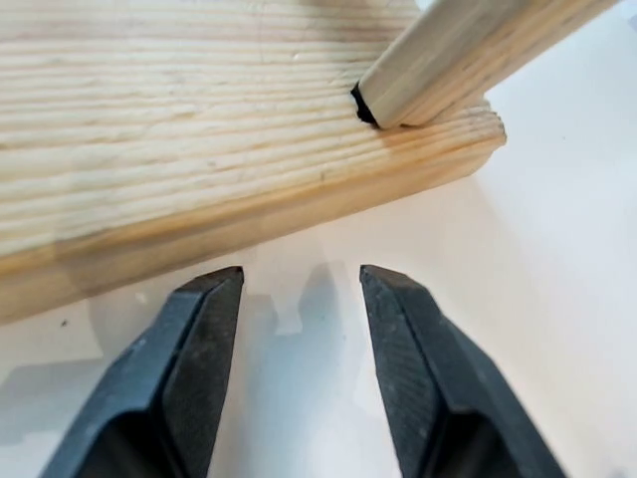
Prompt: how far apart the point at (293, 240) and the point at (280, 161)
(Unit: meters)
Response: 0.034m.

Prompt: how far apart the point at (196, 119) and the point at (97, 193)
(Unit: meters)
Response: 0.035m.

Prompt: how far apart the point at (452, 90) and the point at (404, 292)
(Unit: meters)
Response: 0.071m.

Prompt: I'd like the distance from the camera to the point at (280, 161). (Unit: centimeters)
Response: 9.3cm.

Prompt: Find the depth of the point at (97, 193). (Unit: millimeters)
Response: 74mm.

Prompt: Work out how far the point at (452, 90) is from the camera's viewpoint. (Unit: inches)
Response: 3.9in.

